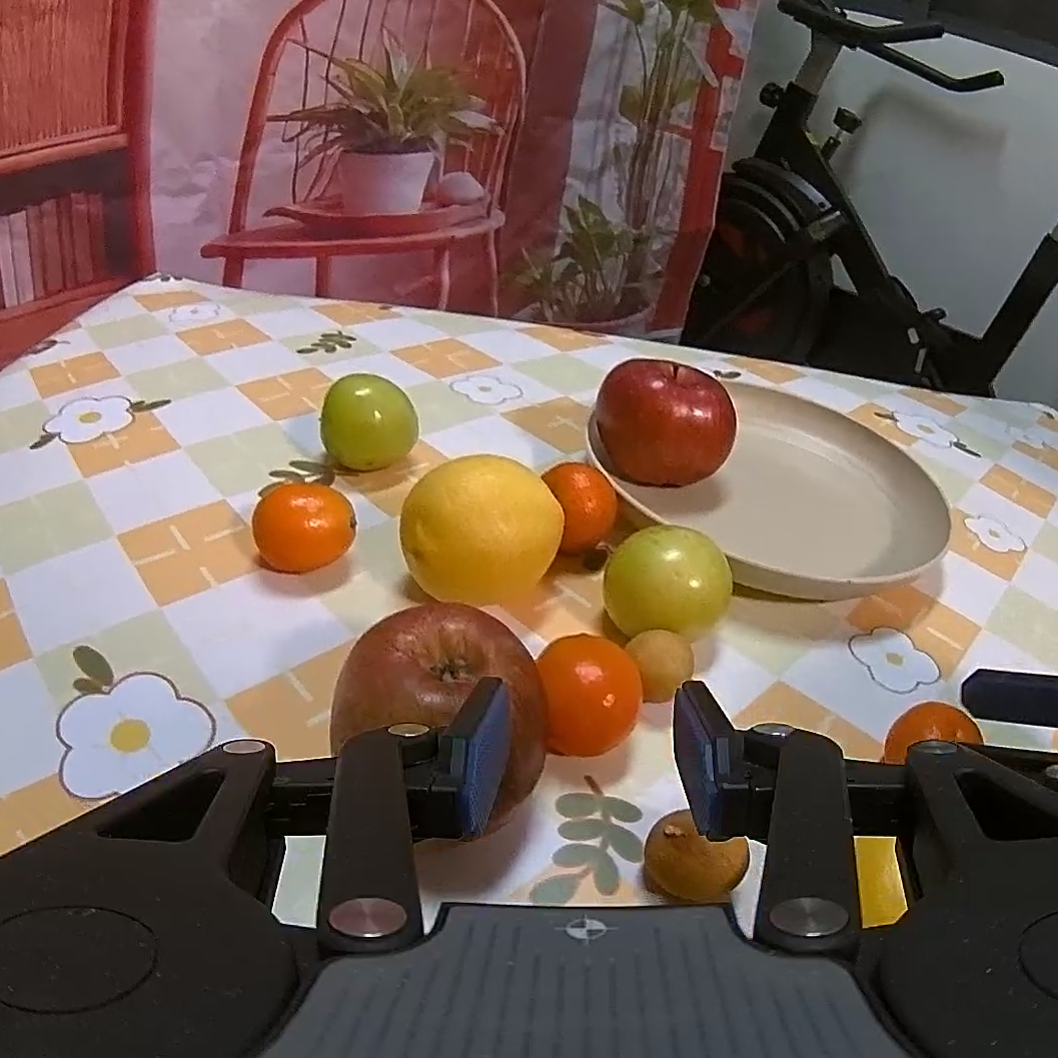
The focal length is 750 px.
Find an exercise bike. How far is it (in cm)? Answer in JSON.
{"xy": [854, 245], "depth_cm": 129.0}
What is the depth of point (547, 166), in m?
1.047
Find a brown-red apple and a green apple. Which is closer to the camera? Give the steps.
Brown-red apple: pixel (423, 676), depth: about 18.1 cm
Green apple: pixel (669, 581), depth: about 26.6 cm
Compare the depths: 18.1 < 26.6
Closer to the camera: brown-red apple
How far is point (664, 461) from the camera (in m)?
0.351
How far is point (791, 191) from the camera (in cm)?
131.1
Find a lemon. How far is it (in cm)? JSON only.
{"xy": [480, 527], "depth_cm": 25.8}
